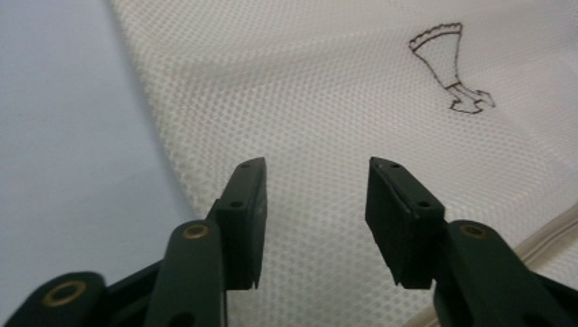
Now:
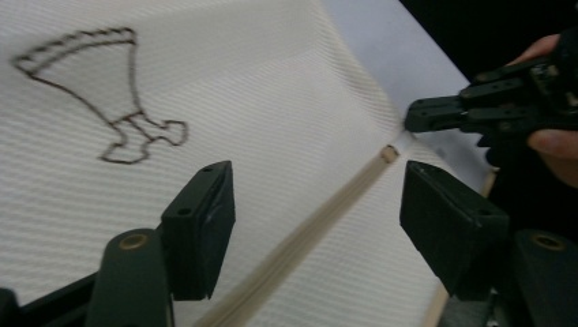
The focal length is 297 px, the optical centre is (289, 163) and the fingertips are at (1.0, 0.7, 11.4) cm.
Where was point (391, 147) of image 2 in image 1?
out of view
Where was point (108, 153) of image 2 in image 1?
[453, 105]
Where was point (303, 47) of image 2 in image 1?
[562, 41]
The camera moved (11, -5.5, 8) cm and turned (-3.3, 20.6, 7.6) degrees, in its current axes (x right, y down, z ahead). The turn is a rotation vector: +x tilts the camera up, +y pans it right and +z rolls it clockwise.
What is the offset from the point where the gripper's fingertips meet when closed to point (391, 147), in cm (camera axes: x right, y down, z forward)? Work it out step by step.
Match in image 1: out of view, so can't triangulate
Depth by eye ≈ 25.2 cm
Right of the camera = (x - centre x) * depth / focal length = (391 - 289) * 25.2 / 297 = 8.7 cm
Down from the camera = (y - centre y) * depth / focal length = (147 - 163) * 25.2 / 297 = -1.4 cm
From the fingertips = (right, down, depth) - fingertips = (8.7, -1.4, 25.2) - (1.0, 0.7, 11.4) = (7.7, -2.1, 13.8) cm
Between the fingers? no
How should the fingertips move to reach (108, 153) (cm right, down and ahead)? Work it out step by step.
Match in image 1: (453, 105)
Lens distortion: small
With the camera's turn undone = (453, 105) rotated by (3.3, -20.6, -7.6) degrees = (325, 82)
Disparity in x = 325 - 108 = 217 px
Pixels from centre = 325 - 289 = 36 px
Depth = (focal length * move right - pixels from centre * move ahead) / disparity = (297 * 11 - 36 * 8) / 217 = (3267 - 288) / 217 = 2979 / 217 = 13.7 cm
Right of the camera = (x - centre x) * depth / focal length = (108 - 289) * 13.7 / 297 = -8.3 cm
Down from the camera = (y - centre y) * depth / focal length = (153 - 163) * 13.7 / 297 = -0.5 cm
From the fingertips = (right, down, depth) - fingertips = (-8.3, -0.5, 13.7) - (1.0, 0.7, 11.4) = (-9.3, -1.2, 2.3) cm
Between the fingers? no
